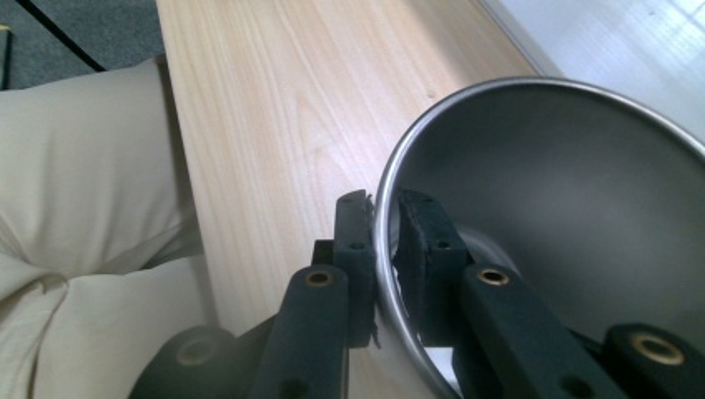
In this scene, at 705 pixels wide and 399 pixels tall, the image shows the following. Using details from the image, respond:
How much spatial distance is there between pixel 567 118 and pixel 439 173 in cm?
5.1

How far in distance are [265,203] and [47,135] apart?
0.235 meters

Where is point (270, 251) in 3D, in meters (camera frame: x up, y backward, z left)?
(-0.026, -0.177, 0.040)

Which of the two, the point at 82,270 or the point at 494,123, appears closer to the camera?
the point at 494,123

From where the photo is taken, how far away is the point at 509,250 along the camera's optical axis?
6.81 inches

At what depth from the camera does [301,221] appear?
18.5 cm

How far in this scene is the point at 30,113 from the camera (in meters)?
0.296

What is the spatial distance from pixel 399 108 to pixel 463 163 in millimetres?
80

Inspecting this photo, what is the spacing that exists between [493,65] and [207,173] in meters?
0.195

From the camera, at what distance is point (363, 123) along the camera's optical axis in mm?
216

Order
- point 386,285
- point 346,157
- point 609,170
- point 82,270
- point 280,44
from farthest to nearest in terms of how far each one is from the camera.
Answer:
1. point 82,270
2. point 280,44
3. point 346,157
4. point 609,170
5. point 386,285

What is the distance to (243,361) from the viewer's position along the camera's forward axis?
5.7 centimetres

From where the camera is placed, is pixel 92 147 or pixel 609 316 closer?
pixel 609 316

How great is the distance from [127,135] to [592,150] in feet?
1.124

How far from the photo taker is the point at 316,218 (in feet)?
0.611

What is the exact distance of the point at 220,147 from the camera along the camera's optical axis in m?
0.205

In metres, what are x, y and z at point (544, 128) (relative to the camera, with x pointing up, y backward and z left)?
(0.026, -0.134, -0.072)

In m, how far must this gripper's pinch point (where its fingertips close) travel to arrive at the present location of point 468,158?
0.062

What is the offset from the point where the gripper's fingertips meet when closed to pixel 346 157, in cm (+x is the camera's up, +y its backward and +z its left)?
(3.0, -9.2, 1.2)

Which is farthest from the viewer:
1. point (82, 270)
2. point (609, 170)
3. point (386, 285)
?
point (82, 270)

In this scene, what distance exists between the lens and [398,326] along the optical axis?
0.249 feet

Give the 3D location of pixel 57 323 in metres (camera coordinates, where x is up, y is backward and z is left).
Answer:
(-0.084, -0.242, 0.199)

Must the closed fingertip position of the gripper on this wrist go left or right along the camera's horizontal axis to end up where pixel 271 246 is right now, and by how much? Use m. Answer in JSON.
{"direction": "left", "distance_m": 0.048}

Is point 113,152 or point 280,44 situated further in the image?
point 113,152

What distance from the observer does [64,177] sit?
0.291 m

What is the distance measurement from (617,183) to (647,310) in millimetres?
44

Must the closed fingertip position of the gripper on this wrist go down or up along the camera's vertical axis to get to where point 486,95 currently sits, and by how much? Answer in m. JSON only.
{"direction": "up", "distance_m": 0.040}
